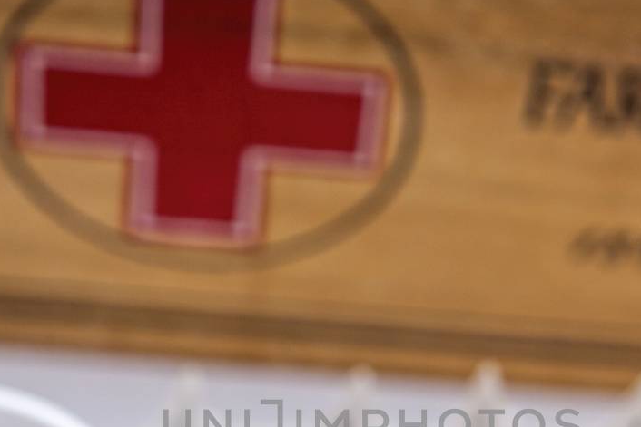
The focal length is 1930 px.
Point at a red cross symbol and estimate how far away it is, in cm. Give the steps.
Location: (199, 106)
Edges: (16, 85), (382, 123)
Size in the image = sqrt((382 - 16)**2 + (123 - 85)**2) = 368 px
True size ~ 5.8 cm
Depth = focal length * true size / size in the image = 1930 * 5.8 / 368 = 30.4 cm
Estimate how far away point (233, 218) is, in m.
0.32
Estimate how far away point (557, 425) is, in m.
0.33
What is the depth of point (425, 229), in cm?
32.0
